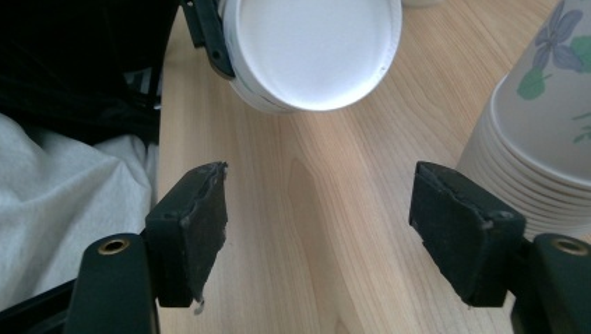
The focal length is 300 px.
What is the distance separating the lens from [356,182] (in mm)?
240

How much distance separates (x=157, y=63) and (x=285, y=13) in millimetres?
315

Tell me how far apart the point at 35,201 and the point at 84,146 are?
0.09 m

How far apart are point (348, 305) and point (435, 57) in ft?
0.78

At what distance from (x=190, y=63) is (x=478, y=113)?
31.2cm

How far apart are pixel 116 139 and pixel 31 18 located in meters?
0.13

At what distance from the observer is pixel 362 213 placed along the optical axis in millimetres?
226

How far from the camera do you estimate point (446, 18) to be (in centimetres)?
31.6

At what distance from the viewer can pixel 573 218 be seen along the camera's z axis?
0.446 feet

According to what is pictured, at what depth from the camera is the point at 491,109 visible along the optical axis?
0.14 meters

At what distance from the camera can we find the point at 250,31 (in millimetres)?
125

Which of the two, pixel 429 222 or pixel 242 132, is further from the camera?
pixel 242 132

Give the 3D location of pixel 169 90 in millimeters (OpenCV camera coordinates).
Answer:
(-145, -88, 347)

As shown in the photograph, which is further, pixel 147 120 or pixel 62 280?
pixel 147 120

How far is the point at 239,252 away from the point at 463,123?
206 millimetres

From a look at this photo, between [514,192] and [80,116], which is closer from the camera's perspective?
[514,192]

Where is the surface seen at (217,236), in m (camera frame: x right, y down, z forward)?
(-0.022, 0.020, 0.087)

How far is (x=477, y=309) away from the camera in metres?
0.18

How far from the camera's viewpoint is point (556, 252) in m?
0.06

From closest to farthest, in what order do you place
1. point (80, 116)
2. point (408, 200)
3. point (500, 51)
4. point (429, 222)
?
1. point (429, 222)
2. point (408, 200)
3. point (500, 51)
4. point (80, 116)

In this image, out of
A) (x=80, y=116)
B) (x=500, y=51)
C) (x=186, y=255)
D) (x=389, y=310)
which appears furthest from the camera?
(x=80, y=116)

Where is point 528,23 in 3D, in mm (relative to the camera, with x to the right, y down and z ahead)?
(224, -138, 290)

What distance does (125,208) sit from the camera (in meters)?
0.25
